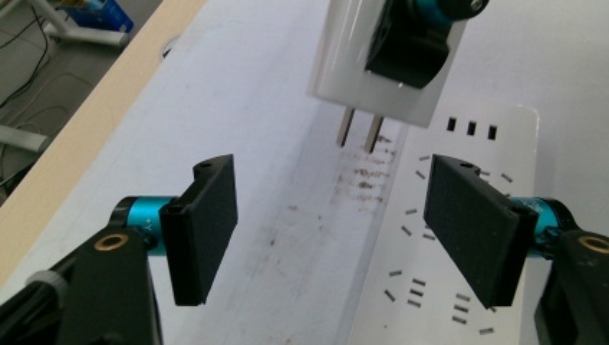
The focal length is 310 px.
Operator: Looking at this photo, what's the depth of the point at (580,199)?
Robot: around 22.2 cm
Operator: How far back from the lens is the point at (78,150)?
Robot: around 33.6 cm
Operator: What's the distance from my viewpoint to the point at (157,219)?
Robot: around 7.9 cm
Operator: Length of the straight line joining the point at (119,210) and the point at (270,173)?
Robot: around 19.0 cm
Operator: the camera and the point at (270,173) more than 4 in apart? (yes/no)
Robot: yes
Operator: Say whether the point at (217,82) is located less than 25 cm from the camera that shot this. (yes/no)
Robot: no
